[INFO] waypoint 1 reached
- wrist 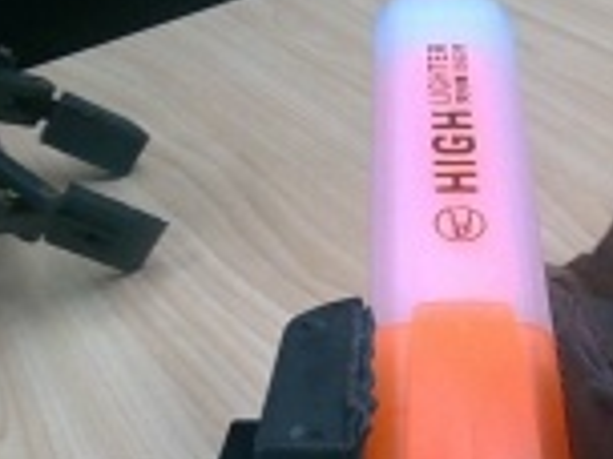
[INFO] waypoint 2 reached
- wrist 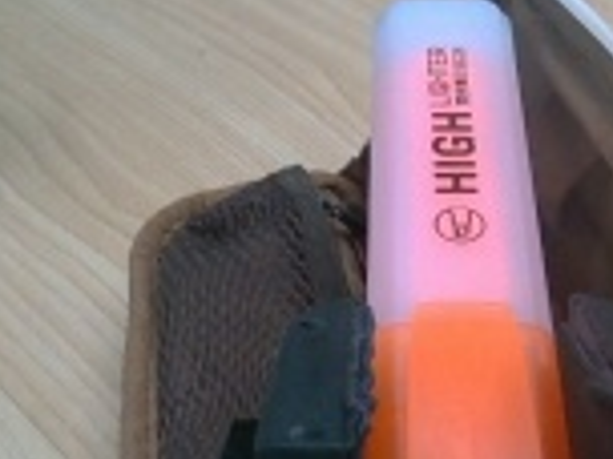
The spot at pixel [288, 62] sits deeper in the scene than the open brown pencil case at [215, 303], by 7.4 in.
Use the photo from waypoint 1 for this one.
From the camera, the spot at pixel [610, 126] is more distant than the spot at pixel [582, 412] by 12.0 in.
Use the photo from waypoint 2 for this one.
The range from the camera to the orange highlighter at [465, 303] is 4.3 in.
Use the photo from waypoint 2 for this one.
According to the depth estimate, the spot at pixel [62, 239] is 12.7 in from the camera.
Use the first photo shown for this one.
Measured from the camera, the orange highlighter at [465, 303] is 4.2 in away.
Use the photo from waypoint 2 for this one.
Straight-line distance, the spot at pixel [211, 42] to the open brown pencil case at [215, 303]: 9.4 in.
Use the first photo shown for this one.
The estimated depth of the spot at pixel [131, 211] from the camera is 13.2 in.
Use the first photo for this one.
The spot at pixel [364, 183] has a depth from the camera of 14.9 in.
